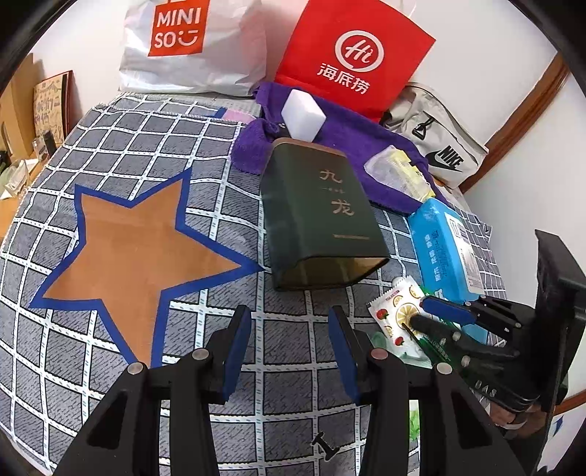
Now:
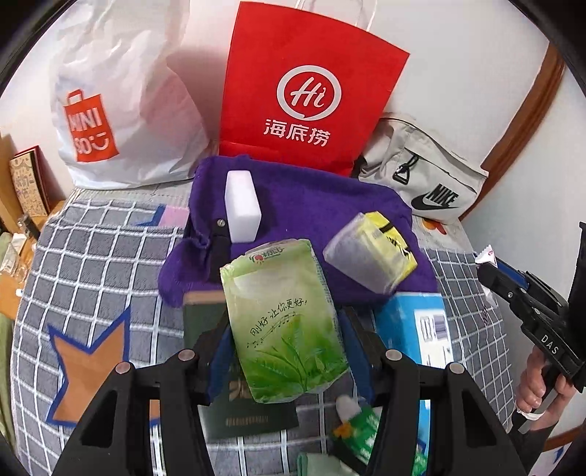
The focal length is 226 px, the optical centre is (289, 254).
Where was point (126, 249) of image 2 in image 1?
[188, 129]
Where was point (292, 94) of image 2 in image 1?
[347, 48]
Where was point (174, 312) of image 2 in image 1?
[243, 176]
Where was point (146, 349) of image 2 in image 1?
[211, 198]
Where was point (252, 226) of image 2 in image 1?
[313, 129]
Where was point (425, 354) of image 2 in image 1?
[459, 247]
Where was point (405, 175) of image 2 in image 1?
[422, 132]
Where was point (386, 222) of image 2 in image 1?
[410, 160]
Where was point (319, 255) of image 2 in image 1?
[361, 167]
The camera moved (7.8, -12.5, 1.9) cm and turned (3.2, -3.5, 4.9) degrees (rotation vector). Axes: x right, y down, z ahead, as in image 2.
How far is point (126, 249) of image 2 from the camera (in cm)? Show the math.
In image 1: (188, 129)
Lens distortion: too large to triangulate
Depth by eye ~ 22.4 cm
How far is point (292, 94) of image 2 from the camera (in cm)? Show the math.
In image 1: (347, 48)
Lens distortion: too large to triangulate
Depth by eye ~ 24.0 cm
